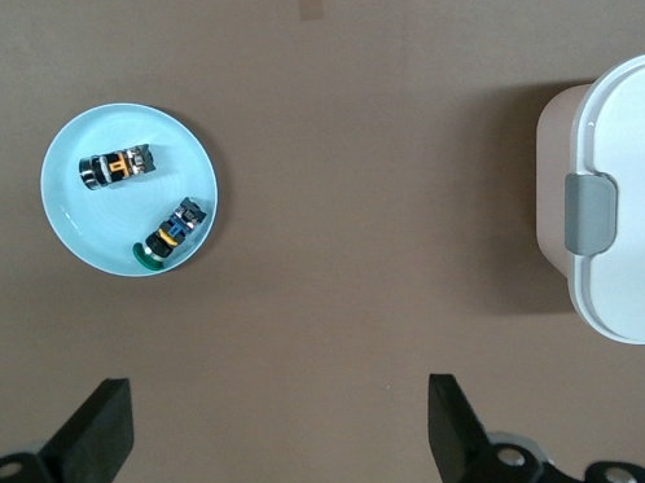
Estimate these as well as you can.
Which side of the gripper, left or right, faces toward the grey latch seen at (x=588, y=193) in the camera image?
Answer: Right.
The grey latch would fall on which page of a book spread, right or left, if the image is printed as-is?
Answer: Right.
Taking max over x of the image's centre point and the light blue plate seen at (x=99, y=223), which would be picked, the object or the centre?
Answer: The centre.
